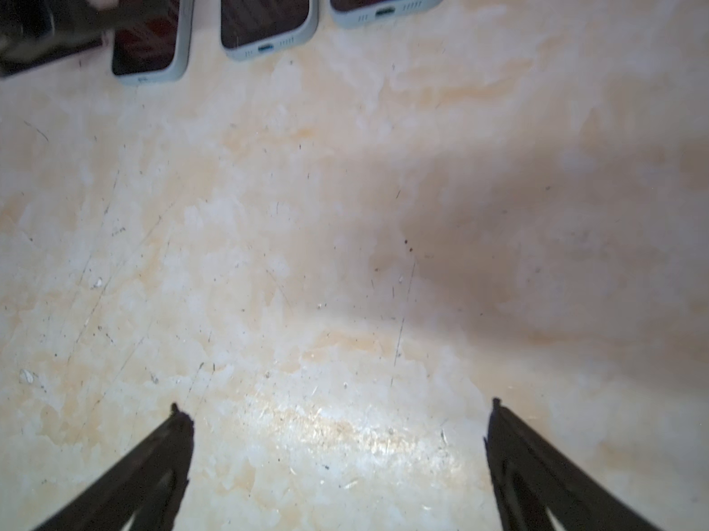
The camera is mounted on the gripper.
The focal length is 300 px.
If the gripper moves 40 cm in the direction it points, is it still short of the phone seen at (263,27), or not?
No.
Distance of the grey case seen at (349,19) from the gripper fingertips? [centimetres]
21.6 cm.
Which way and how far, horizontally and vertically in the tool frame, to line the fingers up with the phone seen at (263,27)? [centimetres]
Left by 4.9 cm; up by 13.0 cm.
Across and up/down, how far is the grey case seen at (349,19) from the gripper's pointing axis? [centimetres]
Right by 0.9 cm; up by 13.0 cm.
